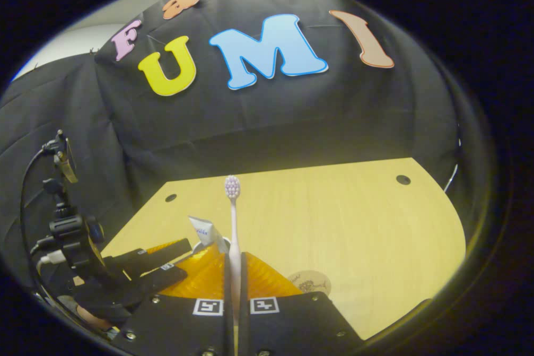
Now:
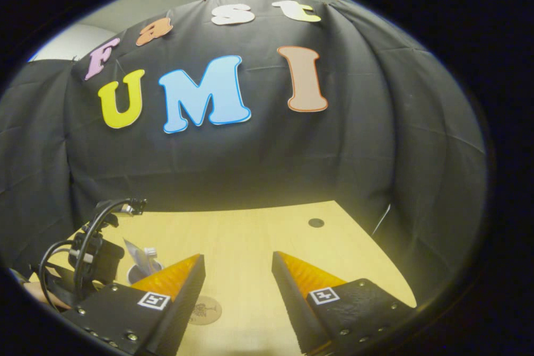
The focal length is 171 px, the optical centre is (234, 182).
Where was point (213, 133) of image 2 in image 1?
[288, 85]
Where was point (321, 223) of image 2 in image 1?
[407, 180]
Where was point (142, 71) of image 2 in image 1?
[185, 37]
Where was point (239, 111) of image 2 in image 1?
[314, 62]
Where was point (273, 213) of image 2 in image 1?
[359, 170]
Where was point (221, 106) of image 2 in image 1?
[292, 58]
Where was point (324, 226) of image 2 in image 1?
[411, 184]
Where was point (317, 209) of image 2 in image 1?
[400, 166]
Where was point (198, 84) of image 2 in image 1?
[258, 39]
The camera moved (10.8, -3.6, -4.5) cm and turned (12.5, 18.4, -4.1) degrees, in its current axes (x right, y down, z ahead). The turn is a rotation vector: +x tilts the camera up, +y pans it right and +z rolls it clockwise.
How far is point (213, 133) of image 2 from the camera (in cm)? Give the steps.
In image 1: (288, 85)
Lens distortion: too large to triangulate
Depth: about 57.1 cm
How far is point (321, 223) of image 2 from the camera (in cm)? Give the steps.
In image 1: (407, 180)
Lens distortion: too large to triangulate
Depth: about 49.4 cm
